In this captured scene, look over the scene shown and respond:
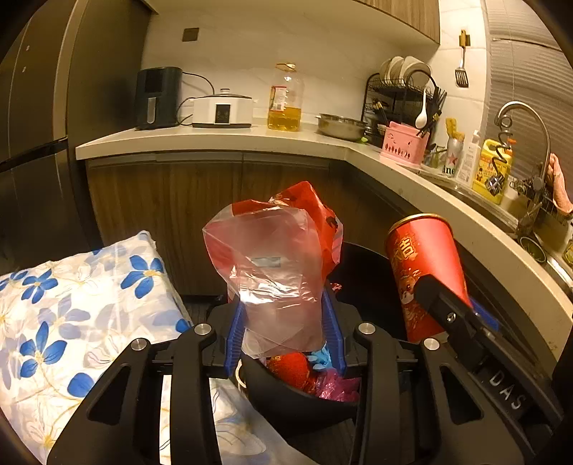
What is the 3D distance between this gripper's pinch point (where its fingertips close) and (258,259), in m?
0.038

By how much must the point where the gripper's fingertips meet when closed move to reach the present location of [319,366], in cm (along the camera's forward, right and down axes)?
(16.7, 5.3, 17.0)

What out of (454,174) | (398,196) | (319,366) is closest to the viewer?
(319,366)

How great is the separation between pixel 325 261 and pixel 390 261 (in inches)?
2.82

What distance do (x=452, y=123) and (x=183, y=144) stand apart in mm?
1044

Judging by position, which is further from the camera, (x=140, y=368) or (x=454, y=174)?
(x=454, y=174)

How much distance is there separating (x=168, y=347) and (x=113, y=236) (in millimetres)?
908

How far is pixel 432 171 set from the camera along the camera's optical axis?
2.291 ft

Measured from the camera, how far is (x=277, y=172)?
27.94 inches

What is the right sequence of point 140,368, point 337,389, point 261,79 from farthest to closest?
point 261,79 > point 337,389 > point 140,368

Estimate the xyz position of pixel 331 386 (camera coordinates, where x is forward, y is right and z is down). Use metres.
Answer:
(0.255, 0.066, 0.217)

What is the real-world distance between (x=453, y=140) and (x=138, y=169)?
1233 millimetres

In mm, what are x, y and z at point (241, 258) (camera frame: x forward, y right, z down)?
(102, -20, 12)

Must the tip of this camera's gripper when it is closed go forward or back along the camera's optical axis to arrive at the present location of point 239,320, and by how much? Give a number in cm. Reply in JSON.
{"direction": "back", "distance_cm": 4.5}

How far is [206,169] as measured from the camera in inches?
25.97

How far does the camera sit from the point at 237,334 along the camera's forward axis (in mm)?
81

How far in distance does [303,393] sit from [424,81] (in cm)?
126.2

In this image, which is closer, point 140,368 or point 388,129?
point 140,368

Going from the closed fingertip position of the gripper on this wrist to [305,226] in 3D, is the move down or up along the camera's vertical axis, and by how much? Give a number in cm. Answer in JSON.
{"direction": "up", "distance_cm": 3.8}

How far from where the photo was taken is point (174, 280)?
869 millimetres

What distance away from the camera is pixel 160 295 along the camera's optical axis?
0.274 metres

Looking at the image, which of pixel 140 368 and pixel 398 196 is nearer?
pixel 140 368

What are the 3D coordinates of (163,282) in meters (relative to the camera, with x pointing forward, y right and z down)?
(0.300, -0.188, 0.075)

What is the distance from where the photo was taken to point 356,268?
312mm

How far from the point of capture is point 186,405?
0.041 metres

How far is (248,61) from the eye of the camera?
0.901 meters

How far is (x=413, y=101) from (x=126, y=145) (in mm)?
1299
